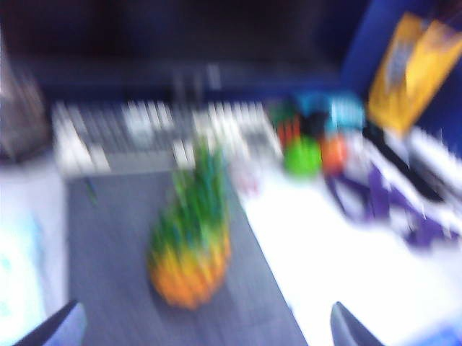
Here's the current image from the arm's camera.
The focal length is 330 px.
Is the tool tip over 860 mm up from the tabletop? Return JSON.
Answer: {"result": false}
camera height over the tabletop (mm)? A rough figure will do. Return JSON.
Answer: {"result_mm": 436}
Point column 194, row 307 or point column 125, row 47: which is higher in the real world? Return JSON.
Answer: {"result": "point column 125, row 47"}
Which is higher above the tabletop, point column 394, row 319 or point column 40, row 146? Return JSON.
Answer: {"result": "point column 40, row 146"}
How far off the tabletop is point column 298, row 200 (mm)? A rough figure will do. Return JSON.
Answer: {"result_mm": 0}
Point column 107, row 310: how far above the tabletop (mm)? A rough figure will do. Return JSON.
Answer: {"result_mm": 23}
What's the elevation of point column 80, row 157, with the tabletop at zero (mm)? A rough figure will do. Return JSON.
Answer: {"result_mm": 33}
